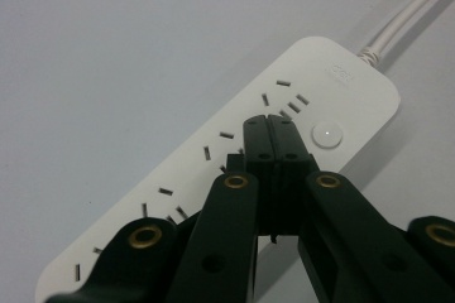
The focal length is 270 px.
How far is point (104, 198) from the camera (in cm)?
17.2
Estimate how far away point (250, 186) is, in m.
0.07
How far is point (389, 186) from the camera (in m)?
0.15
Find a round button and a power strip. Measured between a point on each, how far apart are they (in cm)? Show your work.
Round button: at (326, 134), depth ≈ 13.5 cm
Power strip: at (319, 87), depth ≈ 14.5 cm
Difference in the image plane ≈ 2.5 cm
Depth difference = 14.5 - 13.5 = 1.0 cm
Straight-line distance = sqrt(difference in the image plane^2 + depth difference^2) = sqrt(2.5^2 + 1.0^2) = 2.7 cm
